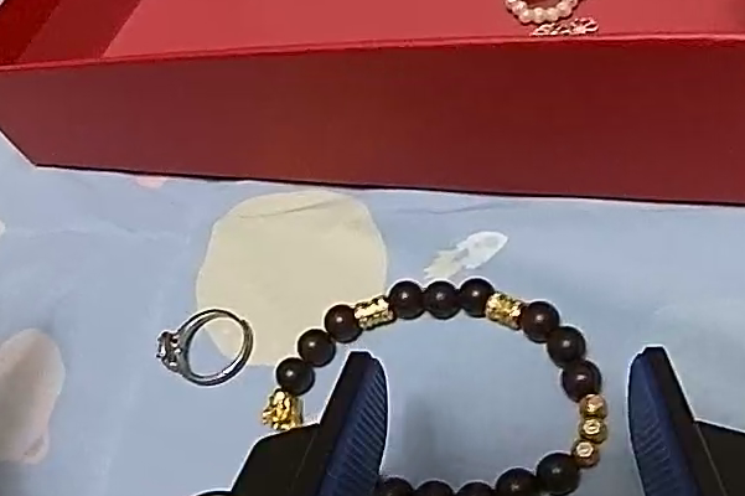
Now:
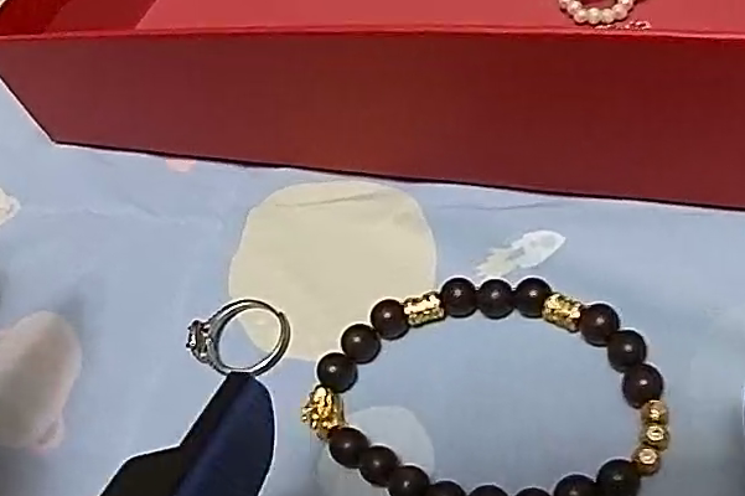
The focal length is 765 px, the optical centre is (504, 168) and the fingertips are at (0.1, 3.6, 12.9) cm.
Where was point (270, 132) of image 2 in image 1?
[235, 146]
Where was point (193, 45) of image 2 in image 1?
[157, 69]
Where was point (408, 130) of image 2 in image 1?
[362, 139]
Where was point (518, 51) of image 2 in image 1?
[463, 60]
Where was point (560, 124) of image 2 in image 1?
[495, 129]
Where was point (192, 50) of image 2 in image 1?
[156, 73]
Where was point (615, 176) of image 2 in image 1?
[560, 175]
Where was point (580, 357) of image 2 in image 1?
[522, 354]
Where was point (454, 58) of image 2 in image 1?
[402, 70]
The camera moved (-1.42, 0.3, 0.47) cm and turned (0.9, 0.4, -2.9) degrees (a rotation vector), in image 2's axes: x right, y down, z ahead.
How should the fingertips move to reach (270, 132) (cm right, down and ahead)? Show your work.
Match in image 1: (235, 146)
Lens distortion: too large to triangulate
Depth ≈ 18.5 cm
Right of the camera = (x - centre x) * depth / focal length = (270 - 504) * 18.5 / 765 = -5.7 cm
Down from the camera = (y - centre y) * depth / focal length = (132 - 168) * 18.5 / 765 = -0.9 cm
From the fingertips = (right, down, depth) - fingertips = (-5.7, -0.9, 18.5) - (0.1, 3.6, 12.9) = (-5.8, -4.5, 5.6) cm
Between the fingers? no
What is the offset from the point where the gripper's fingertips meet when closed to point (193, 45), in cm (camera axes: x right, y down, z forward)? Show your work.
Match in image 1: (157, 69)
Lens distortion: too large to triangulate
Depth ≈ 16.5 cm
Right of the camera ≈ -7.2 cm
Down from the camera ≈ -2.9 cm
From the fingertips = (right, down, depth) - fingertips = (-7.2, -2.9, 16.5) - (0.1, 3.6, 12.9) = (-7.3, -6.5, 3.6) cm
Between the fingers? no
